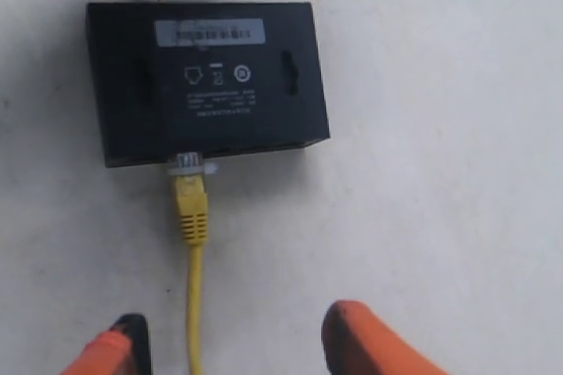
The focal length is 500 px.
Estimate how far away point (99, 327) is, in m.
0.178
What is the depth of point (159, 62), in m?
0.165
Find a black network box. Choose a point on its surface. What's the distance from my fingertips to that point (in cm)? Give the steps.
Where the fingertips would meet: pixel (243, 354), depth ≈ 12.0 cm
Black network box: pixel (215, 80), depth ≈ 17.0 cm
Forward = object depth - fingertip depth = 17.0 - 12.0 = 5.0 cm
Right of the fingertips ≈ -0.9 cm
Down from the fingertips ≈ -7.9 cm
Total distance = √(forward² + right² + down²) = √(5.0² + (-0.9)² + (-7.9)²) = 9.4 cm
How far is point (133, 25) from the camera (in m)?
0.163
